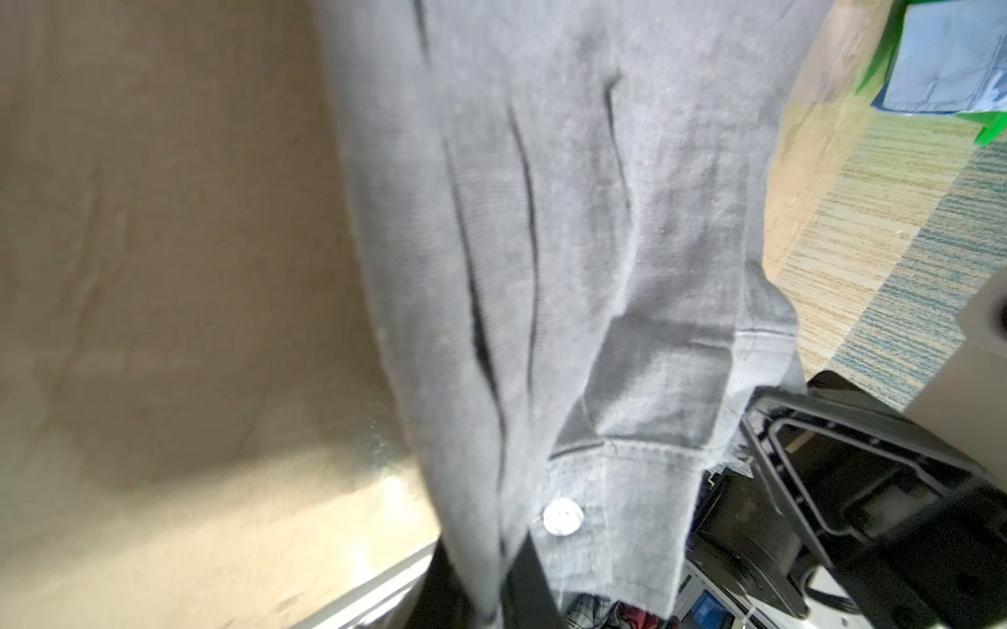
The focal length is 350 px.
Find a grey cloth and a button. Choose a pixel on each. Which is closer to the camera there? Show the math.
Grey cloth: at (561, 97), depth ≈ 7.3 cm
Button: at (561, 516), depth ≈ 11.1 cm
Compare the depths: 7.3 < 11.1
Closer: grey cloth
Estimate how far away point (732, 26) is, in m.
0.115
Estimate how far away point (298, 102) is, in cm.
6.3
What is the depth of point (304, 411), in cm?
9.3
